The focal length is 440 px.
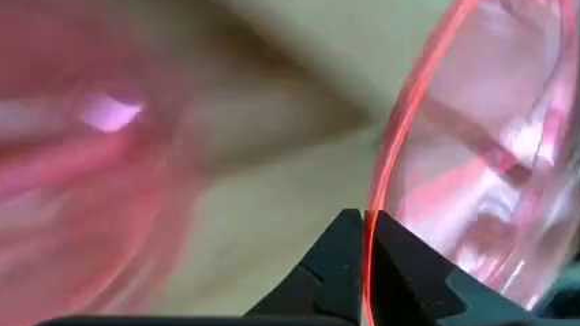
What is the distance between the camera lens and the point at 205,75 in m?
0.240

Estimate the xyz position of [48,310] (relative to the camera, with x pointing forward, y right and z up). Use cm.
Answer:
(20.5, -10.6, -6.5)

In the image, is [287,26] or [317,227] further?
[317,227]

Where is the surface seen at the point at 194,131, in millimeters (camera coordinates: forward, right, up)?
(240, -50, 17)

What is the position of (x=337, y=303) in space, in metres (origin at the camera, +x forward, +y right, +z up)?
(0.062, 0.007, -0.020)

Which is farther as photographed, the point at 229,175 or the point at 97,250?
the point at 229,175

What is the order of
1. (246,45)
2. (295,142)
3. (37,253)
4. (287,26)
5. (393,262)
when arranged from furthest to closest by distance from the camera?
1. (295,142)
2. (246,45)
3. (287,26)
4. (37,253)
5. (393,262)

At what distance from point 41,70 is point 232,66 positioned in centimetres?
9.4

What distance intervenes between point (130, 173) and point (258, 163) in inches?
2.99

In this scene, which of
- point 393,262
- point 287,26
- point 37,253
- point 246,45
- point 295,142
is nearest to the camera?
point 393,262

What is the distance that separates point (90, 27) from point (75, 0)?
1.2 cm

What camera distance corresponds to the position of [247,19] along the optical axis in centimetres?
23.2

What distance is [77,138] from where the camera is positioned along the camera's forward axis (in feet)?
0.669

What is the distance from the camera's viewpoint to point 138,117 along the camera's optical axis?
221 millimetres

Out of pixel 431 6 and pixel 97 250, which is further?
pixel 431 6

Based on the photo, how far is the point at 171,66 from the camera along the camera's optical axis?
0.228 m

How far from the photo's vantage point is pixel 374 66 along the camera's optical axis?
258 mm

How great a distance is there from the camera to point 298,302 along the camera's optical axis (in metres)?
0.062

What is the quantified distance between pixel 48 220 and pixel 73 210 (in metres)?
0.010

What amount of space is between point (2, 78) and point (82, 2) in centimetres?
4.6

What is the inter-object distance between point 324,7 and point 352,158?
0.127m

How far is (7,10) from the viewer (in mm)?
183

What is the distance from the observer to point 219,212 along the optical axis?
25.5cm
